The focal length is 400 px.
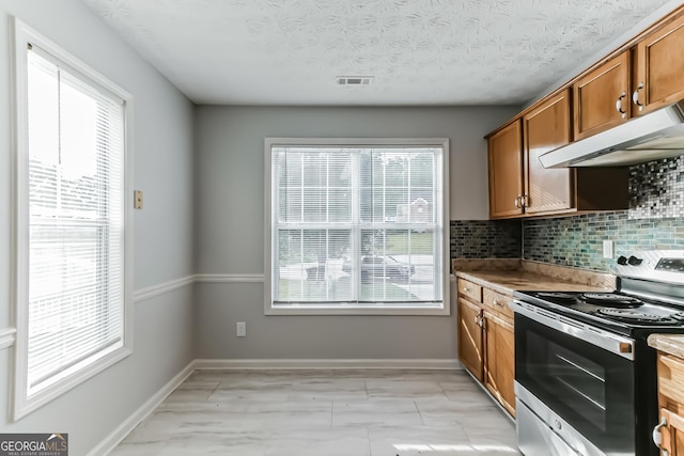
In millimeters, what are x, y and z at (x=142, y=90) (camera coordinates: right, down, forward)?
(-1301, -900, 2607)

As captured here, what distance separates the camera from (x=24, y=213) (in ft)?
5.20

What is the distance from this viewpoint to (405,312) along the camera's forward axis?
352cm

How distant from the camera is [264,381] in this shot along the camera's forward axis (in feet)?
10.6

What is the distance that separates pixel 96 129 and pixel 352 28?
4.89ft

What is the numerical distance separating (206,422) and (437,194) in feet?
8.29

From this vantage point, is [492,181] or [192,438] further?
[492,181]

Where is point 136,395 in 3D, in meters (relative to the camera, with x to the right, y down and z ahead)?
(-1.30, 1.06, 2.52)

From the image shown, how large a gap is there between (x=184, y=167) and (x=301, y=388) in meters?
2.02

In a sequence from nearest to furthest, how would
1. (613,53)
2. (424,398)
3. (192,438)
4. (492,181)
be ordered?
(613,53)
(192,438)
(424,398)
(492,181)

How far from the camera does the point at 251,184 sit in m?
3.53

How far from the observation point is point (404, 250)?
141 inches

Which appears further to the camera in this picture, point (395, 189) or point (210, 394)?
point (395, 189)

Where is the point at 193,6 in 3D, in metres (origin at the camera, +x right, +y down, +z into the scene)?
(-0.73, -1.10, 1.98)

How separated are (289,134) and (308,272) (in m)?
1.24

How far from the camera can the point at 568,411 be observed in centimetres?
174

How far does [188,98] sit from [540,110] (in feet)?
8.95

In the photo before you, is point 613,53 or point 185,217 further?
point 185,217

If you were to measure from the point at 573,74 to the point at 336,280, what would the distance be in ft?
7.84

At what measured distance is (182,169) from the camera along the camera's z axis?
3.26 metres

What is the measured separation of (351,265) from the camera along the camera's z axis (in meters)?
3.57

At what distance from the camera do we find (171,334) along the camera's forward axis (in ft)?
10.0

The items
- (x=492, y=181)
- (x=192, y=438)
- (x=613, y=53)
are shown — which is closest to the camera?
(x=613, y=53)
